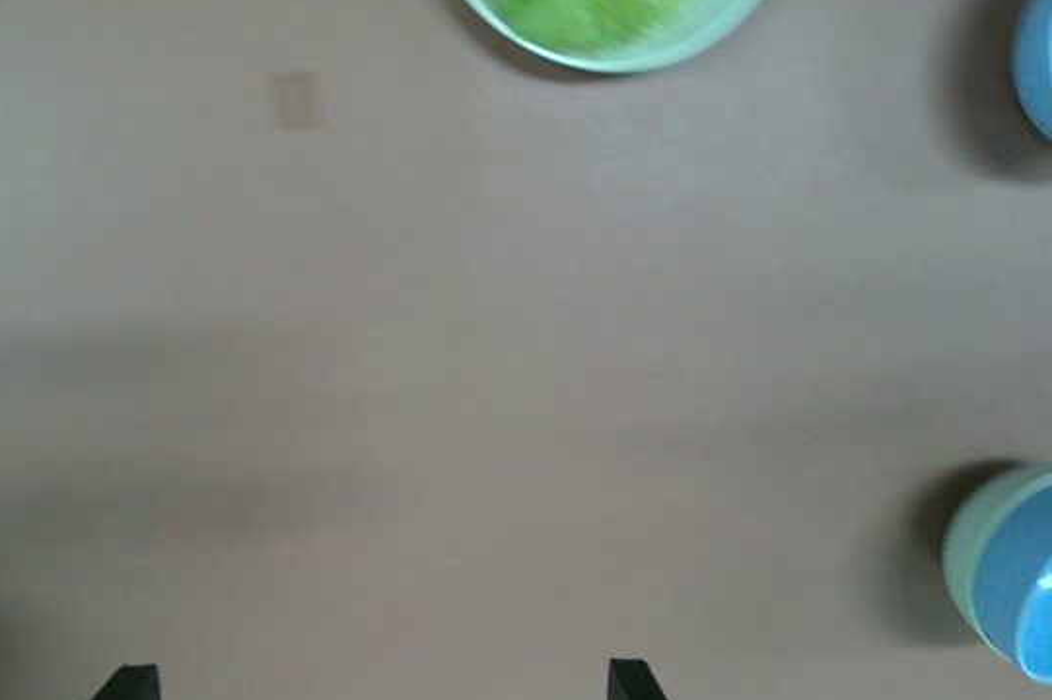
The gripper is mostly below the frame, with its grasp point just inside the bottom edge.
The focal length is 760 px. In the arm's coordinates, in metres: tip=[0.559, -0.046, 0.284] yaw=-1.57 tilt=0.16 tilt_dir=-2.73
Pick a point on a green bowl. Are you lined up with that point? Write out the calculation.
Green bowl: pixel (969, 547)
Spot straight below the gripper: (385, 381)
Error right in the picture ≈ 0.351 m
Error up in the picture ≈ -0.106 m
Picture right, in the arm's axes = (cos(yaw), sin(yaw)) = (cos(-1.57), sin(-1.57)) = (0.001, -1.000)
Picture up, in the arm's axes = (-sin(yaw), cos(yaw)) = (1.000, 0.001)
Move = error right × picture right + error up × picture up = 0.351 × (0.001, -1.000) + (-0.106) × (1.000, 0.001) = (-0.106, -0.351) m
Goal = tip + move = (0.559, -0.046) + (-0.106, -0.351) = (0.453, -0.397) m
Distance to move = √((-0.106)² + (-0.351)²) = 0.367 m
Lined up (within 0.02 m)? 0.367 ≥ 0.02, so no
